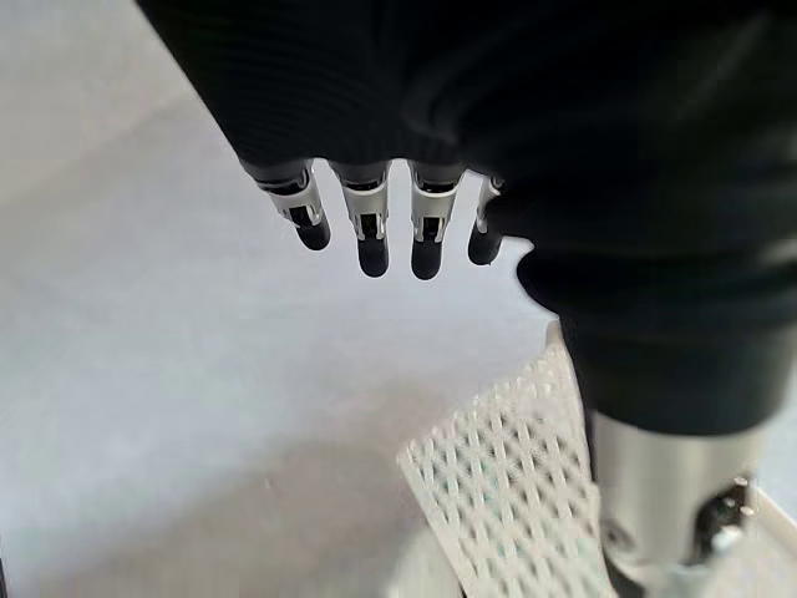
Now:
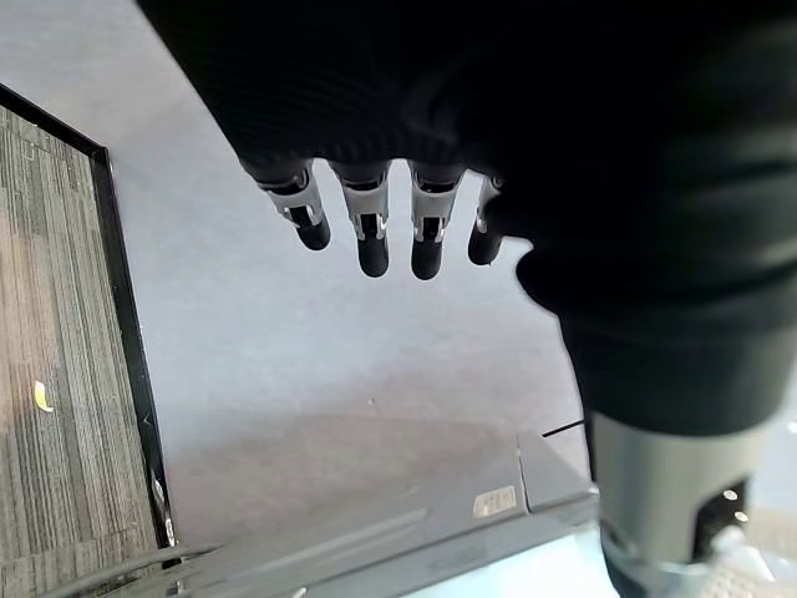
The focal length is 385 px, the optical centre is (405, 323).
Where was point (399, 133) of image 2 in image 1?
on the gripper
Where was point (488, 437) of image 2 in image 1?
[399, 503]
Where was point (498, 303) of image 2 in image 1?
[393, 352]
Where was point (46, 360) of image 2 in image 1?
out of view
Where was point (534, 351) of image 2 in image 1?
[435, 397]
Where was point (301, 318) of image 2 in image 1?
[172, 399]
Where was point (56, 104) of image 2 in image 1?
out of view
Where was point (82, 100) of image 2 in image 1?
out of view
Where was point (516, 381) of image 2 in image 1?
[421, 433]
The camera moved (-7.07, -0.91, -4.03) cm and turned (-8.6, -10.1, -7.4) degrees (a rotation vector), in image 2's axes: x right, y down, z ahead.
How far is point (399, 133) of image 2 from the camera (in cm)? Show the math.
Match in image 1: it moves with the camera, so can't triangulate
Depth by eye ≈ 6.0 cm
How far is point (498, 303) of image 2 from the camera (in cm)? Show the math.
Match in image 1: (393, 352)
Lens distortion: small
With the camera's turn undone = (393, 352) rotated by (8.6, 10.1, 7.4) degrees = (461, 297)
Parallax in x = 461 - 498 = -37 px
Pixels from centre = 461 - 405 = 56 px
Depth = (focal length · move right - pixels from centre · move ahead) / parallax = (385 · (-7.07) - 56 · (-4.03)) / (-37) = (-2721.95 - (-225.68)) / (-37) = -2496.27 / (-37) = 67.5 cm
